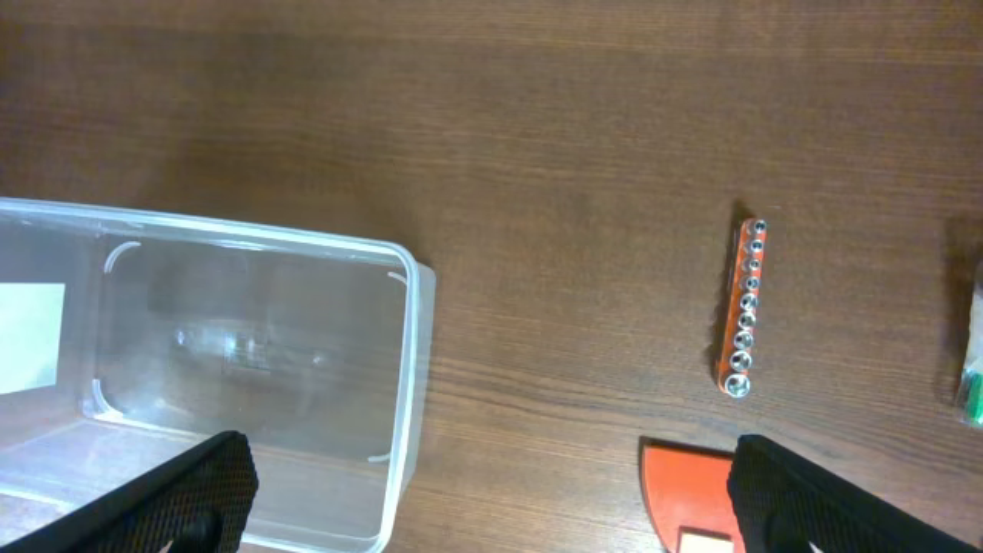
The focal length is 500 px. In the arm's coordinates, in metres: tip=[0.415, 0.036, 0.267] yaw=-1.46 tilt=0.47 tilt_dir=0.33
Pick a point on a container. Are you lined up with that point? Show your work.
Container: pixel (195, 327)
Where the gripper would land: (529, 331)
Offset right in the picture ≈ -0.271 m
Offset up in the picture ≈ 0.000 m
Picture right, in the arm's axes = (cos(yaw), sin(yaw)) = (cos(-1.46), sin(-1.46)) = (0.111, -0.994)
Picture up, in the arm's axes = (-sin(yaw), cos(yaw)) = (0.994, 0.111)
Move = offset right × picture right + offset up × picture up = -0.271 × (0.111, -0.994) + 0.000 × (0.994, 0.111) = (-0.030, 0.269) m
New position = tip + move = (0.415, 0.036) + (-0.030, 0.269) = (0.385, 0.305) m
Length of the move = √((-0.030)² + 0.269²) = 0.271 m
Lined up (within 0.02 m)? 0.271 ≥ 0.02, so no
